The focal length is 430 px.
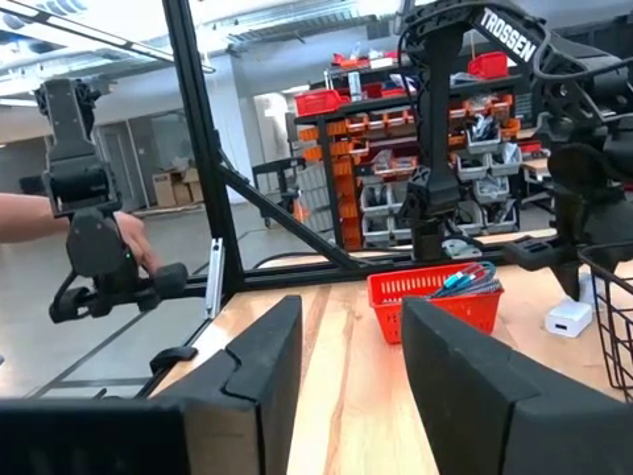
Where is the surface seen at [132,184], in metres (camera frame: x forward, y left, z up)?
(4.739, 2.049, 0.594)

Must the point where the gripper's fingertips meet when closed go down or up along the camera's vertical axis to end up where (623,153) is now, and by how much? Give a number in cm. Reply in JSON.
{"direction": "up", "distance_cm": 9.8}

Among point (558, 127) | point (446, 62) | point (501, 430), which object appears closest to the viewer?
point (501, 430)

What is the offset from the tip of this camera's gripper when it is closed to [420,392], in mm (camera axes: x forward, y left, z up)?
(-18, -13, -14)

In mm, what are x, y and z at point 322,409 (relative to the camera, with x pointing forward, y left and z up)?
(419, -6, -168)

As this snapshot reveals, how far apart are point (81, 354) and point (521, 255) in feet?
8.266

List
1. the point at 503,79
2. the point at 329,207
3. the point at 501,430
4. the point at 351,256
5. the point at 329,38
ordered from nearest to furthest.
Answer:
the point at 501,430, the point at 351,256, the point at 503,79, the point at 329,207, the point at 329,38

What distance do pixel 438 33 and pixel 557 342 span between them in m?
0.421

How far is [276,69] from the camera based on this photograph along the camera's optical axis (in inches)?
184.84

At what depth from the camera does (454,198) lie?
69.4 cm

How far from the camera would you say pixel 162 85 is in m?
4.611

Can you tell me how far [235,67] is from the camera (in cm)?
468.7

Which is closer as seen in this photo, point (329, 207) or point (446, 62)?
point (446, 62)

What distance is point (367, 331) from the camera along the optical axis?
0.556 meters

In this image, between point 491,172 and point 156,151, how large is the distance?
3804 millimetres

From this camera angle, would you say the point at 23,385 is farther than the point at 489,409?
Yes

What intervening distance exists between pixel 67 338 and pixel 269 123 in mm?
3068

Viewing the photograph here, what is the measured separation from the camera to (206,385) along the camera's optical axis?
0.061 meters

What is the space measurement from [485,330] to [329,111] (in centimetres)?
219.6

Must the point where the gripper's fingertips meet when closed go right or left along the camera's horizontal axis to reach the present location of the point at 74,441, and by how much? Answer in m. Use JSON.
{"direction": "left", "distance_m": 0.029}

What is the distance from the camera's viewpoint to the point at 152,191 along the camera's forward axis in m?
4.782

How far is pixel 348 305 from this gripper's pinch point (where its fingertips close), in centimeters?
54.2

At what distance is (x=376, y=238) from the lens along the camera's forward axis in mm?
2584

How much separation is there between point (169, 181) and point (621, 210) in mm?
4789

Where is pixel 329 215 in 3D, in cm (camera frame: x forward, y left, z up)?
(270.6, -7.7, 13.6)

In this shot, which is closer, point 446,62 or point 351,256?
point 446,62

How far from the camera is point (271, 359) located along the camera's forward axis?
0.071m
